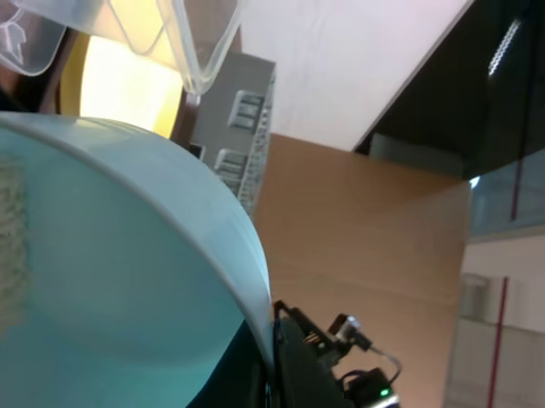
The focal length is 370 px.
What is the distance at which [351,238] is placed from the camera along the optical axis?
1.16 m

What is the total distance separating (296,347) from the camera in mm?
73

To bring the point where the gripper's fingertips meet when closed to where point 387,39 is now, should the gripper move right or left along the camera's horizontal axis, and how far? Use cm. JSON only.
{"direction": "right", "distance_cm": 20.7}

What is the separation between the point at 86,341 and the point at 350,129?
993mm

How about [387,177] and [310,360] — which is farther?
[387,177]

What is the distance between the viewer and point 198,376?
0.14 m

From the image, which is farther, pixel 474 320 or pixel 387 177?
pixel 474 320

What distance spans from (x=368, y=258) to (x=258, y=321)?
1126 mm

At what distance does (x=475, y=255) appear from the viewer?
186.7cm

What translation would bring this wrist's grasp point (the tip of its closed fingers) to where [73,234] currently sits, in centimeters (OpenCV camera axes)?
(-6.9, -2.3, 3.5)

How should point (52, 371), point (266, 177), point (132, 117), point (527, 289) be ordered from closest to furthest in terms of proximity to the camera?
point (52, 371)
point (132, 117)
point (266, 177)
point (527, 289)

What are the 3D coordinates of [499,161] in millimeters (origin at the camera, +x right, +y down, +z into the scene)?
(722, -136, 1184)

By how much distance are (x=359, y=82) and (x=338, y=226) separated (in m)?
0.49

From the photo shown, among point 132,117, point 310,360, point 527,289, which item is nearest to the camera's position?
point 310,360

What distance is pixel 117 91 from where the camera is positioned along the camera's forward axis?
0.30 metres

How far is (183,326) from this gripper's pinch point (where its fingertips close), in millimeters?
55

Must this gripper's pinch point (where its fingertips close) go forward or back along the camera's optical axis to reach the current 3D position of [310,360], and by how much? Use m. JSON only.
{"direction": "back", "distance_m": 0.026}

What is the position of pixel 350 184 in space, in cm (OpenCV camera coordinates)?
(24.7, -6.3, 118.5)

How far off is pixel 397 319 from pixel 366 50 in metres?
0.79

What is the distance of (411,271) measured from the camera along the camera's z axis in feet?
3.75

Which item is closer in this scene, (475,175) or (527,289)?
(475,175)

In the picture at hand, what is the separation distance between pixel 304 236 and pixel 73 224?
1.04m

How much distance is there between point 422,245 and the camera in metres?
1.16

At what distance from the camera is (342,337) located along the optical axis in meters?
0.58

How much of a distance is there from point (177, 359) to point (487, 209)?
1.92 m

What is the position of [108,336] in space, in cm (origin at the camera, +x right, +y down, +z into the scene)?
(-6.4, 5.2, 14.2)

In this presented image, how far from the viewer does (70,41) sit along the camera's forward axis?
209 mm
